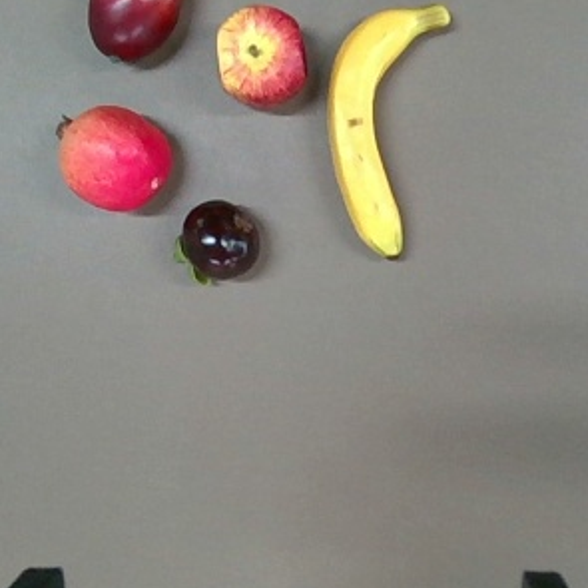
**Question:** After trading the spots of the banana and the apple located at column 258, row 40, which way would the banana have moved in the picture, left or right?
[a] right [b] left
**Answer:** b

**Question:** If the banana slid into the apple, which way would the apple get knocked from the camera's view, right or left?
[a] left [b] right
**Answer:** a

